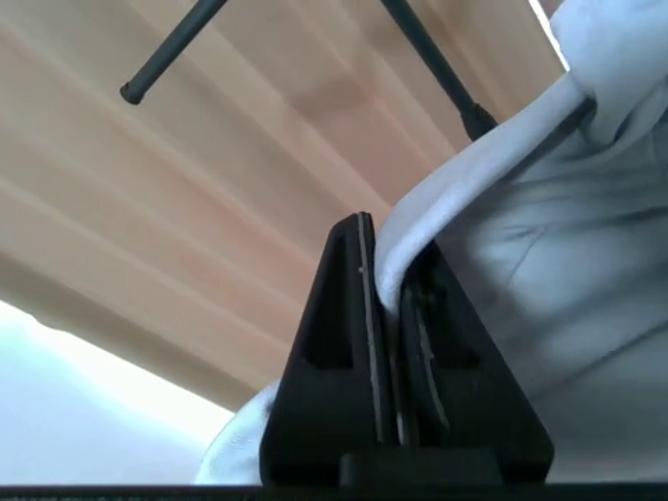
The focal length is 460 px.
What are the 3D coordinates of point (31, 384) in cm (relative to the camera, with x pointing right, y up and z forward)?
(-75.4, -33.5, 114.0)

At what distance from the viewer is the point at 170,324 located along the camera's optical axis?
1.185m

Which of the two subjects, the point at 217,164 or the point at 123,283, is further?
the point at 123,283

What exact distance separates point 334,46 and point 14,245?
834mm

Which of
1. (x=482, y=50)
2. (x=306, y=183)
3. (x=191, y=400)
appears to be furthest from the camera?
(x=191, y=400)

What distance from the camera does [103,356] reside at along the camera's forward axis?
4.150ft

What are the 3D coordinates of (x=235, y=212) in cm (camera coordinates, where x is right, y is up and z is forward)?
(-19.6, 7.8, 92.0)

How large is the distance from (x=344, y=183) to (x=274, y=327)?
1.617 ft

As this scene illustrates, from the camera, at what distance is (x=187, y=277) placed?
105.6cm

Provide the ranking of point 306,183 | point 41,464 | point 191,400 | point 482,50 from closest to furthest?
1. point 482,50
2. point 306,183
3. point 41,464
4. point 191,400

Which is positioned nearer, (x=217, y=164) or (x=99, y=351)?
(x=217, y=164)

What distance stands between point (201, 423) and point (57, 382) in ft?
1.421

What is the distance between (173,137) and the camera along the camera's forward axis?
2.627ft

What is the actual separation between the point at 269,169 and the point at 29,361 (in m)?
0.827

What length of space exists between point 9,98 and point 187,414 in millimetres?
989

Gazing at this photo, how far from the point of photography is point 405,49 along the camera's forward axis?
0.685m

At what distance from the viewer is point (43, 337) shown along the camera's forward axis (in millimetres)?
1175

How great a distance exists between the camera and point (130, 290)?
109.1 cm

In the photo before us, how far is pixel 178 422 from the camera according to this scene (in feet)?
4.508

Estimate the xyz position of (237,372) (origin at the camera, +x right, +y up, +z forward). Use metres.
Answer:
(-0.286, -0.361, 1.357)

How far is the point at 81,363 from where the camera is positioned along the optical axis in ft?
4.021

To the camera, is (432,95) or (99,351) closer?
(432,95)

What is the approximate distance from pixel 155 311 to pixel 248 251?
1.110 ft
